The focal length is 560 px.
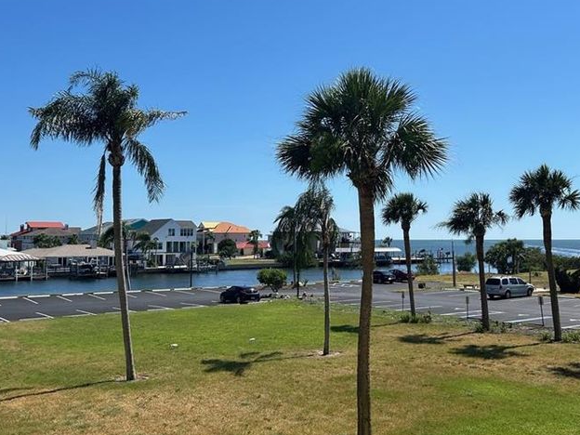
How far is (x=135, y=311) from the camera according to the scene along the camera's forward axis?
35.6 m

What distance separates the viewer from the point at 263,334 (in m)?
25.6

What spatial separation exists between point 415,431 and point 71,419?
24.8ft

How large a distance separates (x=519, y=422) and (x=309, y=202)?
11935 millimetres

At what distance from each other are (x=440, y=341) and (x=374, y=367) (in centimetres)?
648

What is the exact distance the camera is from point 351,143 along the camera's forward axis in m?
8.71

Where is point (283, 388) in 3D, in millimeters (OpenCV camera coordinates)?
(-139, 4581, 15430)

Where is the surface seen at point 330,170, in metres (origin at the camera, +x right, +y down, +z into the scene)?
(0.65, -0.75, 8.86)

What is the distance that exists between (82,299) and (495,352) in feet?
111

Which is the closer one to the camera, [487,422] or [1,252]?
[487,422]

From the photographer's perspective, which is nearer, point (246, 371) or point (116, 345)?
point (246, 371)

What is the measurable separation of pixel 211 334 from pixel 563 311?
2171 cm

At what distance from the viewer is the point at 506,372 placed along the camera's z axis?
664 inches

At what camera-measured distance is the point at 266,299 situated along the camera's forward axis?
4352 cm

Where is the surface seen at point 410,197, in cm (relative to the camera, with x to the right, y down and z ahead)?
(653, -109, 2999)

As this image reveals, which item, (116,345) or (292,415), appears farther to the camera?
(116,345)

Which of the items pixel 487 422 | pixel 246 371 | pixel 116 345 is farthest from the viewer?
pixel 116 345

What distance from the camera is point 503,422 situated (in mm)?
11669

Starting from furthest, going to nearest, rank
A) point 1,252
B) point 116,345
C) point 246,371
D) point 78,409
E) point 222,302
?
point 1,252 > point 222,302 > point 116,345 > point 246,371 > point 78,409

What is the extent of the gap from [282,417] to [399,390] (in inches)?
144

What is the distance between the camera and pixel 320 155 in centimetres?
838

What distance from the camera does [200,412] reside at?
13.2 meters

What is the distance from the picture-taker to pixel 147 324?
2913 centimetres
